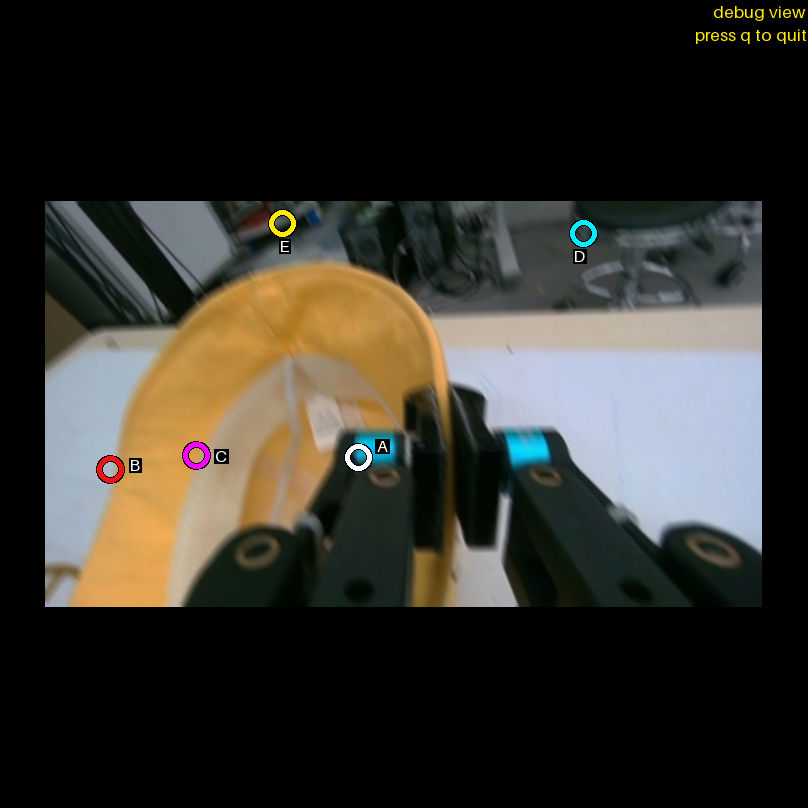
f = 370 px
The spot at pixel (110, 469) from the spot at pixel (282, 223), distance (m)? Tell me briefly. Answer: It's about 2.553m.
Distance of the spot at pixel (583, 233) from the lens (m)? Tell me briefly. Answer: I'd estimate 0.892m.
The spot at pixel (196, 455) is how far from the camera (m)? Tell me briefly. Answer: The camera is 0.201m from the spot at pixel (196, 455).
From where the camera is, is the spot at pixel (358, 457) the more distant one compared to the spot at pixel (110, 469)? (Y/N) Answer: N
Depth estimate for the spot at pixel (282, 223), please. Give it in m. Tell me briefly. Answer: 2.467m or so.
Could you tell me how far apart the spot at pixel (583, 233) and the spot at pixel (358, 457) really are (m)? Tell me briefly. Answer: I'd say 1.021m.
